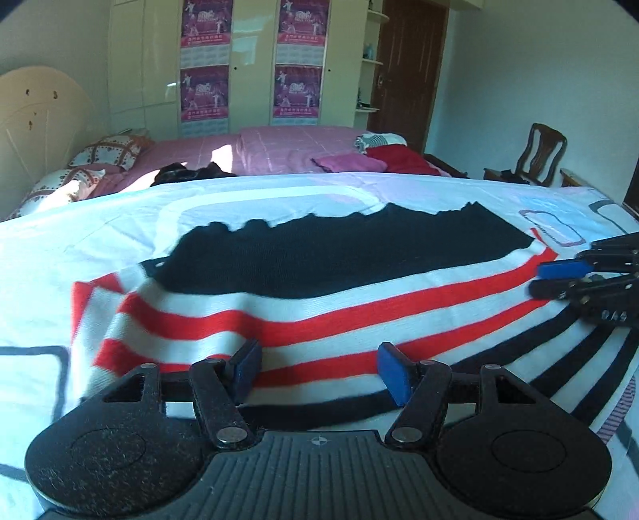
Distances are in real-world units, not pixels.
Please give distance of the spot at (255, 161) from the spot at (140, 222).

~97.1 cm.

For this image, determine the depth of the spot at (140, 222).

~28.3 cm.

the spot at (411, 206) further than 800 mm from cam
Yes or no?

No.

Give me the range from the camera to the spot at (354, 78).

~213.9 cm.

